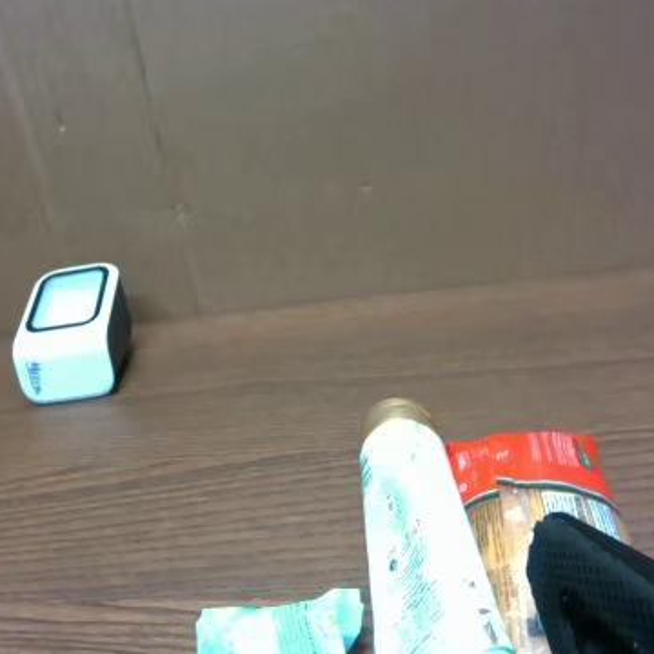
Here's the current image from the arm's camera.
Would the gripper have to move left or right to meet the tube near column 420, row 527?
right
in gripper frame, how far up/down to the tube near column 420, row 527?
12.7 cm down
